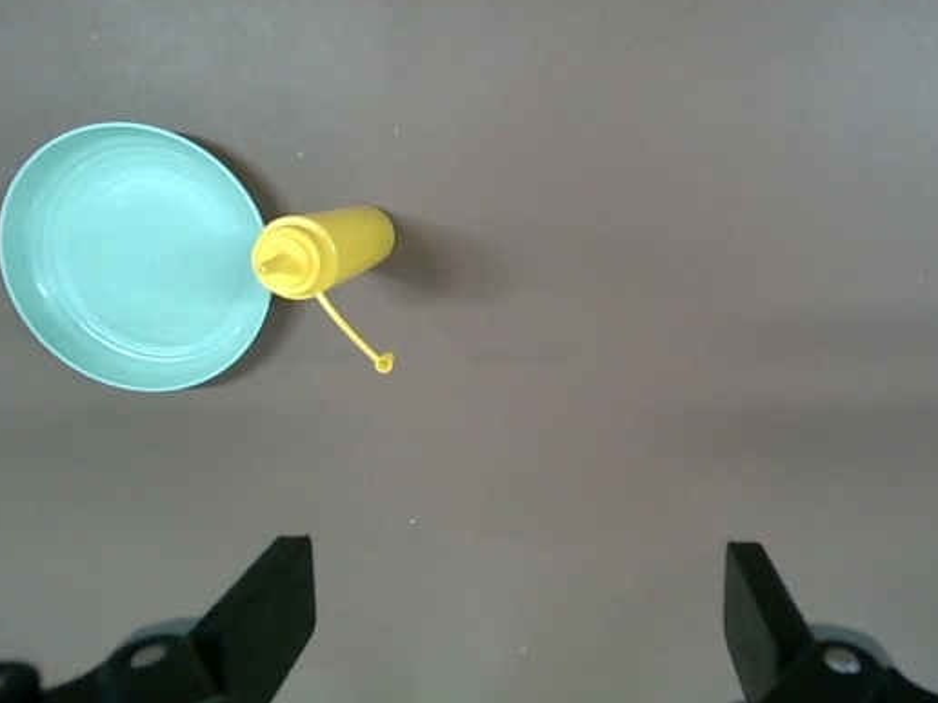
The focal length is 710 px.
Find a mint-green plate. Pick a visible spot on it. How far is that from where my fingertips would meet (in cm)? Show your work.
Where the fingertips would meet: pixel (525, 557), depth ≈ 16.4 cm
Mint-green plate: pixel (128, 229), depth ≈ 52.3 cm
Forward = object depth − fingertip depth = 52.3 − 16.4 = 35.9 cm
Right of the fingertips ≈ -32.2 cm
Down from the fingertips ≈ -11.3 cm
Straight-line distance = √(forward² + right² + down²) = √(35.9² + (-32.2)² + (-11.3)²) = 49.5 cm
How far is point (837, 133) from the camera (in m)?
0.512
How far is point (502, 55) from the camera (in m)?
0.502
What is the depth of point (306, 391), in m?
0.555
